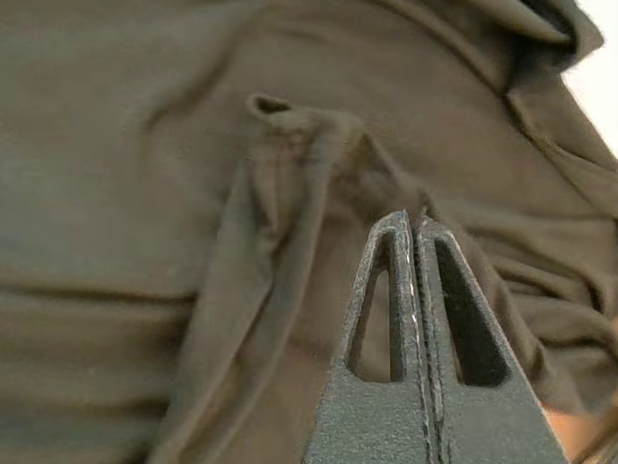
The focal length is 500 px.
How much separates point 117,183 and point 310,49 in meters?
0.10

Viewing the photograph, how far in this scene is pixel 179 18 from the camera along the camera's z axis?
0.20 meters

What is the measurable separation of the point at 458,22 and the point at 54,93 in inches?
6.76

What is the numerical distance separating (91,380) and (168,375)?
0.03 m

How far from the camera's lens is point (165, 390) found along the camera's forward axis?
19.2 cm

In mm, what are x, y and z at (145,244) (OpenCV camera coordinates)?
(-60, 5, 191)

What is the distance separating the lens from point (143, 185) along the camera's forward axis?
19.3 cm

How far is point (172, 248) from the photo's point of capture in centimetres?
19.4

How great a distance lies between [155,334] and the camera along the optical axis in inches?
7.57

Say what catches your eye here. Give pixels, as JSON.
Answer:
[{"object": "garment", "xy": [303, 162]}]

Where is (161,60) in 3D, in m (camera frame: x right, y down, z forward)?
(-0.055, -0.063, 0.195)

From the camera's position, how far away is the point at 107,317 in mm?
185

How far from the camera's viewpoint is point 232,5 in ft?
0.67

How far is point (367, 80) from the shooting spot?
0.23 meters

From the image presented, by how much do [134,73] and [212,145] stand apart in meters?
0.04
